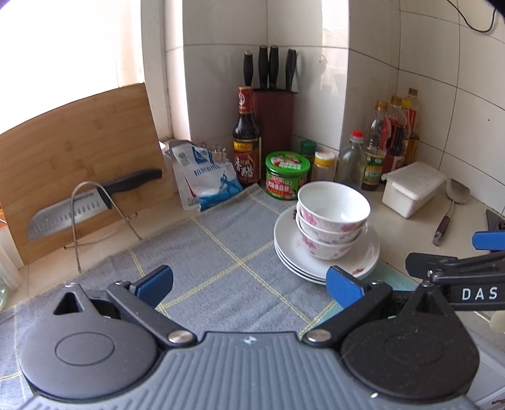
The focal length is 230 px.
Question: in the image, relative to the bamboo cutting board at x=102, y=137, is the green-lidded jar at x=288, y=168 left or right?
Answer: Right.

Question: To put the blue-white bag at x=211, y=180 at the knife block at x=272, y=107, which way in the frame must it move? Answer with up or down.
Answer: Up.

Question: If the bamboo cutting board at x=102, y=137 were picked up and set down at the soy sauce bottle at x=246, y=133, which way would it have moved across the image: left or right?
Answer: Right.

